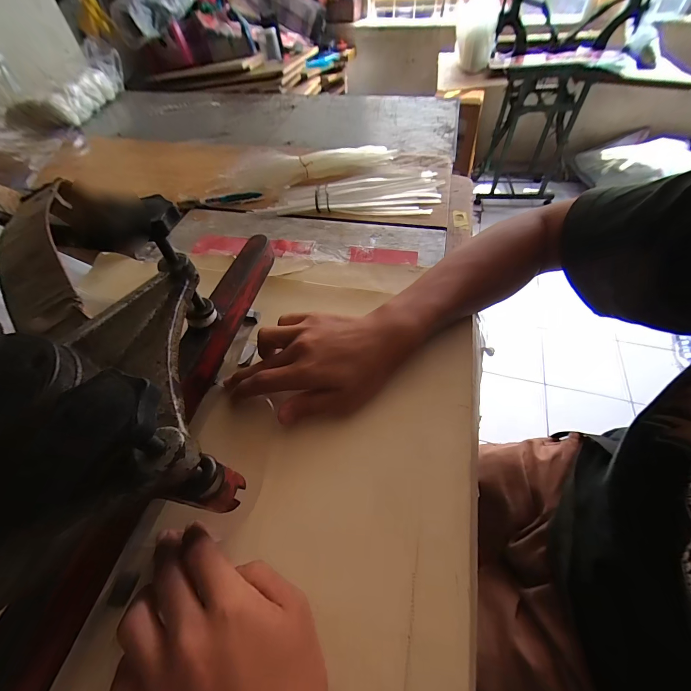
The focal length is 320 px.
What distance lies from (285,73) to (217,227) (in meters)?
1.711

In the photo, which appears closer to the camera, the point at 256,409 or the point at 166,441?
the point at 166,441

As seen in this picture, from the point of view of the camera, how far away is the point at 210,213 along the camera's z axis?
0.501 m

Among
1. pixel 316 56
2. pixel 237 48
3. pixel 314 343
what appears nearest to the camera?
pixel 314 343

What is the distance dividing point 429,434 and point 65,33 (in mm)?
2088

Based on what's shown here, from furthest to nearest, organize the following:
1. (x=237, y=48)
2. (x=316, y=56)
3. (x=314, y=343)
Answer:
(x=316, y=56), (x=237, y=48), (x=314, y=343)

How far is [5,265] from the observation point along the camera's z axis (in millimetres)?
256

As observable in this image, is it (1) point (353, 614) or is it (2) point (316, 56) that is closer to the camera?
(1) point (353, 614)

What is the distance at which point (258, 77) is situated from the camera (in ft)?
5.442

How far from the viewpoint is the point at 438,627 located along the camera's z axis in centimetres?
19.7

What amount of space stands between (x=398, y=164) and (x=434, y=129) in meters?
0.255

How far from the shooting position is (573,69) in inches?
75.31

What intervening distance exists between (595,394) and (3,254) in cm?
177.1

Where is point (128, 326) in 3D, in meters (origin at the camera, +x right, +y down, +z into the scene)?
(-0.130, -0.011, 0.188)

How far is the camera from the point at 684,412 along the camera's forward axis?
256 millimetres

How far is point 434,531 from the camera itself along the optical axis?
0.229 m

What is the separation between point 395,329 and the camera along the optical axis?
0.276 metres

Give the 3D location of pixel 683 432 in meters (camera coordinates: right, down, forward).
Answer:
(0.282, 0.073, 0.263)

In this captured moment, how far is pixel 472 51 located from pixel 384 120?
6.530 feet

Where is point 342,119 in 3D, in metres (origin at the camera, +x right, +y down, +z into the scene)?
(-0.006, -0.542, 0.756)

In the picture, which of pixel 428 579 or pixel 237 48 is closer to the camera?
pixel 428 579

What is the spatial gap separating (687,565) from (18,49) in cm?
205.8

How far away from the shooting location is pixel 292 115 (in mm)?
833
